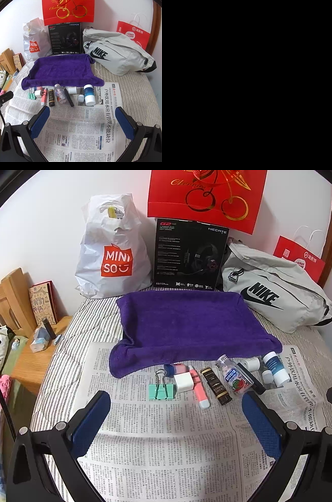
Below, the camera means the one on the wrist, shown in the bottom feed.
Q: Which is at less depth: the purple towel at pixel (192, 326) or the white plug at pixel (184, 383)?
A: the white plug
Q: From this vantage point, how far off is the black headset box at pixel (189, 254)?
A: 42.6 cm
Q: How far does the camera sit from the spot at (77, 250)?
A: 47.6 cm
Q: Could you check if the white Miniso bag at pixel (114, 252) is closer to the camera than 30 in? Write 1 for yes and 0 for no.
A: 1
